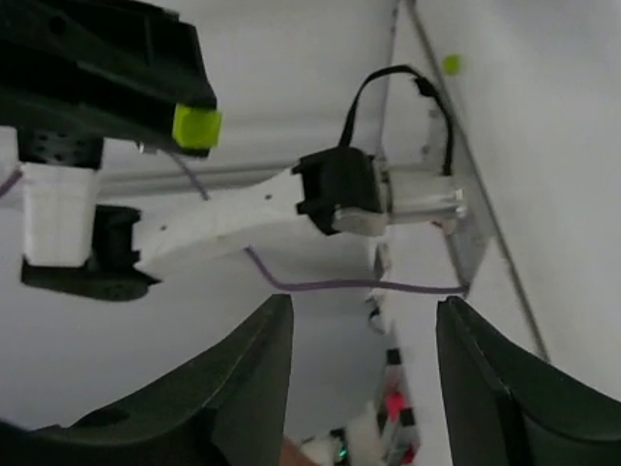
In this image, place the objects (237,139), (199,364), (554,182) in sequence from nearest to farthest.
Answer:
(199,364) → (554,182) → (237,139)

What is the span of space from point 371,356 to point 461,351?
1655 millimetres

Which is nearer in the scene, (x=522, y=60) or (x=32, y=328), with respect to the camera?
(x=522, y=60)

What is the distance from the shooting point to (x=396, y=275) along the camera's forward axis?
3.176 ft

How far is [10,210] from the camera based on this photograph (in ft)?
3.52

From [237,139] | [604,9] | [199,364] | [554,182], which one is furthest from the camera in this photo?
[237,139]

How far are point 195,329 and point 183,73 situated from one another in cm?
123.6

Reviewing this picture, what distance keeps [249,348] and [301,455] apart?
106.3 cm

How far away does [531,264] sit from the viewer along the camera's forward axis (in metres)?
0.46

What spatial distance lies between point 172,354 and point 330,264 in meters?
0.51

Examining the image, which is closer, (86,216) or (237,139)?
(86,216)

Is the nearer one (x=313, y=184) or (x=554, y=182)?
(x=554, y=182)

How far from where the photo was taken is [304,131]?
40.14 inches

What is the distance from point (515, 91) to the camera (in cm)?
45.3

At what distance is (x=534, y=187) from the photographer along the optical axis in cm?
43.7

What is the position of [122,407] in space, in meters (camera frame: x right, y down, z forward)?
(-0.026, 0.024, 0.082)

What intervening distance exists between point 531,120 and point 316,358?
1.34 m

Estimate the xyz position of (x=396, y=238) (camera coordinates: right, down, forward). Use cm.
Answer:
(14.2, 0.8, 93.7)

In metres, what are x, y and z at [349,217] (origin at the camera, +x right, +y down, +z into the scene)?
(0.039, -0.015, 0.565)

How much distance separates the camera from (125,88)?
0.871 ft

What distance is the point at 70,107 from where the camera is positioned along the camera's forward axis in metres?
0.27

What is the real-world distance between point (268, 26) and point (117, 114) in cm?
62.5

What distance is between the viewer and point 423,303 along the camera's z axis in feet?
2.63
